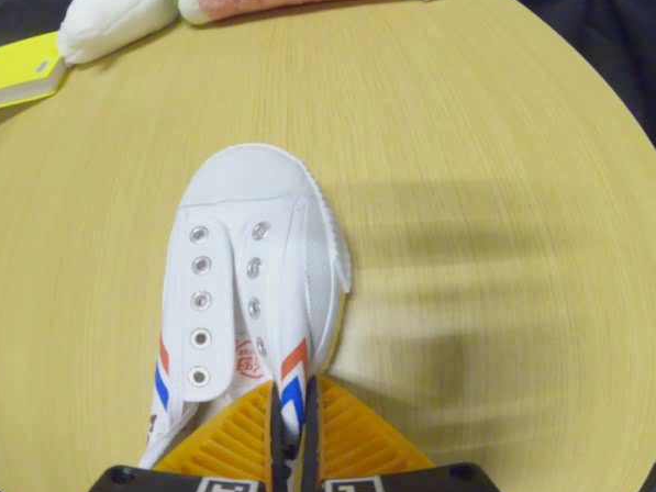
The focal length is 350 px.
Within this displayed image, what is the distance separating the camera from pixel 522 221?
6.95 inches

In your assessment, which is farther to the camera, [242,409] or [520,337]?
[520,337]

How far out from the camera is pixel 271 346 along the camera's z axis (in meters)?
0.132

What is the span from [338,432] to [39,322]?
0.780 feet

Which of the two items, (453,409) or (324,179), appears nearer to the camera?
(453,409)

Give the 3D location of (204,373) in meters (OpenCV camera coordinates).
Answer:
(-0.047, 0.058, 0.124)

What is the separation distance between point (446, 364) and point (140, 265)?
18.7cm

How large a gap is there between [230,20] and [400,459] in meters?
0.459

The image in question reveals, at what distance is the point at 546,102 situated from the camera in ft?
0.684

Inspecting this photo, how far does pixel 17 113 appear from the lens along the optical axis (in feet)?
1.097

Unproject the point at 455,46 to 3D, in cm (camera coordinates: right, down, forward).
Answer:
(11.5, -19.4, 24.3)

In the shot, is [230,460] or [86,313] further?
[86,313]

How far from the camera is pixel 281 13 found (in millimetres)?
307

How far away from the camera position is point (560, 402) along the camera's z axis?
13.3 centimetres

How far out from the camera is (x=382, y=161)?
20.5 cm

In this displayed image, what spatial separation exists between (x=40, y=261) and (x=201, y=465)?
9.78 inches

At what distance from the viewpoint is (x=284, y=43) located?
0.278 m

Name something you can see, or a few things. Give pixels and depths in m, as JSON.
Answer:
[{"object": "white shoe", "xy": [242, 275], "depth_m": 0.146}]
